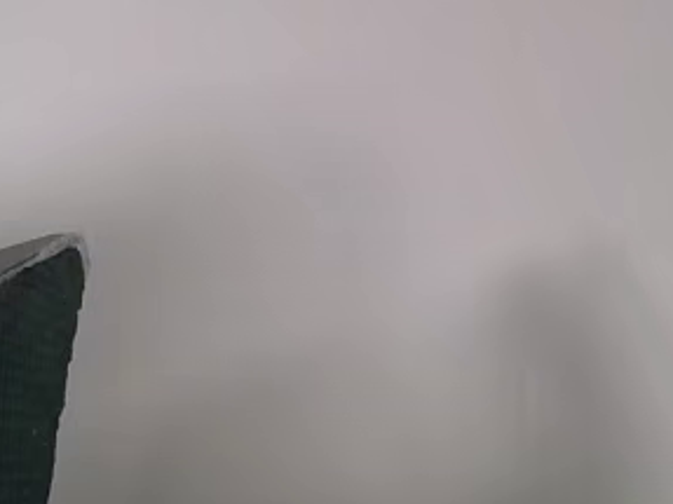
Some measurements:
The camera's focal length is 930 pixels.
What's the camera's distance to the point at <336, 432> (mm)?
127 millimeters.
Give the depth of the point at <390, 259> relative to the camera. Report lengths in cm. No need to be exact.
14 centimeters.
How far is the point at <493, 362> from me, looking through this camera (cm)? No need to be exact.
13 centimeters.
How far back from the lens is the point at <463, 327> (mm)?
134 millimeters.
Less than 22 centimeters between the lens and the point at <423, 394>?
Yes.
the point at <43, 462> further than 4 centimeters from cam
Yes.
